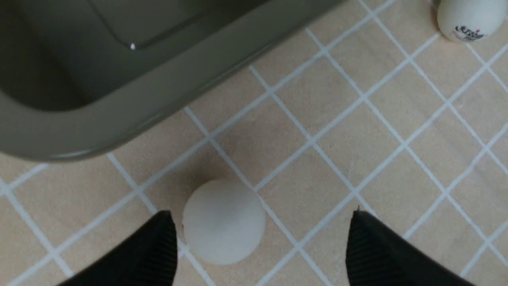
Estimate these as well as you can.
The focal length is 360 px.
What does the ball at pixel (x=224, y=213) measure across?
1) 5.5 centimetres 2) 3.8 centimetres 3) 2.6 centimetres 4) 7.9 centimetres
2

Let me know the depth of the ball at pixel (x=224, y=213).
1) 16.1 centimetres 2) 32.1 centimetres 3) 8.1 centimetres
1

